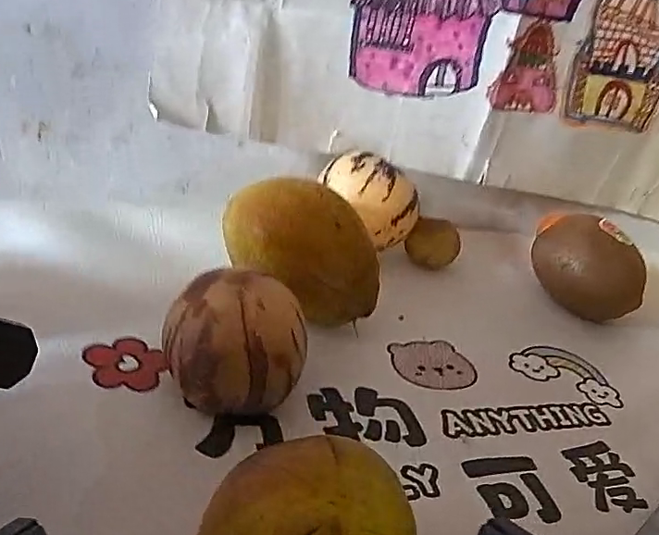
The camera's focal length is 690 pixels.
The estimated depth of pixel (453, 187) from the camera is 39.5 cm.
Comparing the brown striped fruit seen at (235, 340) and the bigger greenish fruit seen at (300, 251), the more distant object is the bigger greenish fruit.
Of the kiwi seen at (588, 265) and pixel (596, 401), the shallower in depth is pixel (596, 401).
The camera is separated from pixel (114, 379) by 22.8 cm.
Measured in 3D, the distance from the brown striped fruit seen at (235, 340) to pixel (313, 13) is 19.0 cm.
In the comparison between pixel (381, 253) and pixel (613, 404), the closer to the camera is pixel (613, 404).
